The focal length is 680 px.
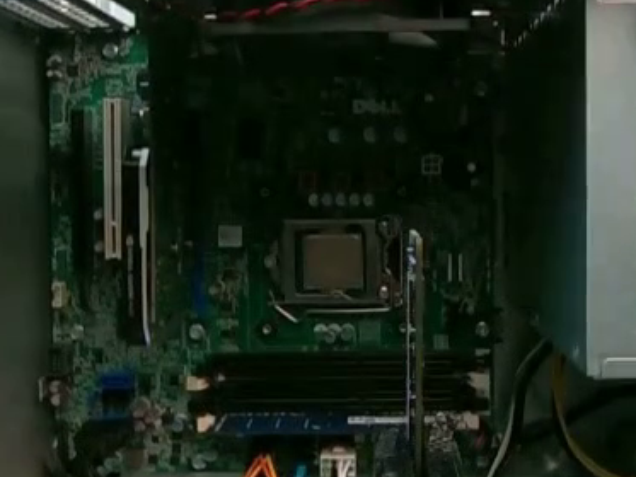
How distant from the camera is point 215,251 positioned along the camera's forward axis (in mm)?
379

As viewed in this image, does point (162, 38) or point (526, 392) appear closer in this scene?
point (162, 38)

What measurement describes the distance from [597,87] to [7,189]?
282 mm

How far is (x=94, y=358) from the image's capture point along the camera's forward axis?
15.28 inches

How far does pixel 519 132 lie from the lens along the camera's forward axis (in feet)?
1.11

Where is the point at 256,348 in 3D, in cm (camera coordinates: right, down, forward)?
(-3.3, 6.0, 38.1)

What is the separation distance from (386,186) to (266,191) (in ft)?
0.21

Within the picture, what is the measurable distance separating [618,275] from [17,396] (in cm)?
29.6

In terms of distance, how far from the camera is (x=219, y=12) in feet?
0.76

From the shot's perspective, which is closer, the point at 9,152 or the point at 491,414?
the point at 9,152

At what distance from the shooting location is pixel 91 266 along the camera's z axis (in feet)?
1.25

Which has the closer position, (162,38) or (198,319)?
(162,38)

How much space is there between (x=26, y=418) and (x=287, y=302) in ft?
0.48

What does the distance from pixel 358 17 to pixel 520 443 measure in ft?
0.88

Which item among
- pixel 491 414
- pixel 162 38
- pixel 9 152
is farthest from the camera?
pixel 491 414

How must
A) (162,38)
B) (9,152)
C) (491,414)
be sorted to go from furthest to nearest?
(491,414) → (9,152) → (162,38)

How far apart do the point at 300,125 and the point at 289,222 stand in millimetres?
54

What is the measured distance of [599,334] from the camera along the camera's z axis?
22.5cm

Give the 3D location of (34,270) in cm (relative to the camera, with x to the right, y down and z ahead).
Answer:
(-15.0, 1.6, 37.5)

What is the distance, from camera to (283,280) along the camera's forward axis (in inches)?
14.68

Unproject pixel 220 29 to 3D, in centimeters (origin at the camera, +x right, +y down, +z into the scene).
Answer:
(-3.3, -7.1, 22.8)

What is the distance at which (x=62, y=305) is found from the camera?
386mm

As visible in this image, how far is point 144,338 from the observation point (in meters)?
0.32
